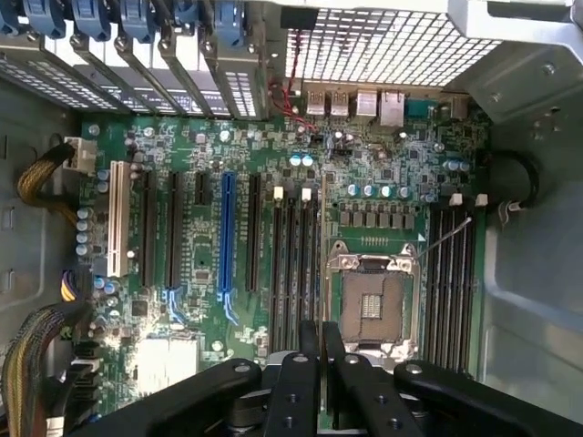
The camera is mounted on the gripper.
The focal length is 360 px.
Quick one: depth of the spot at pixel (147, 354)? Report lengths in m. Round it.
0.28
What's the range from the camera to the green motherboard at (274, 265)? Report lengths in m. Round it.
0.28
Give me the range from the camera to the spot at pixel (444, 266). Report lengths in m. Round it.
0.28
Find the distance between the spot at pixel (525, 270) and the camera. Report lengths in m. Round it.
0.25
Quick check: how far is the spot at pixel (90, 287) from the green motherboard at (274, 265)? Report lengths in m. Round it.
0.14
What distance separates the spot at pixel (90, 287) from the camera? Report lengths in m. Round it.
0.28
